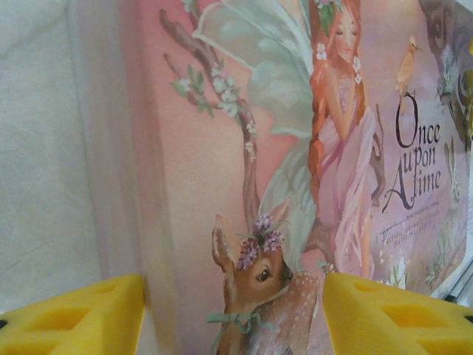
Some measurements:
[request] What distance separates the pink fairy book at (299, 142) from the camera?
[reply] 9.4 centimetres
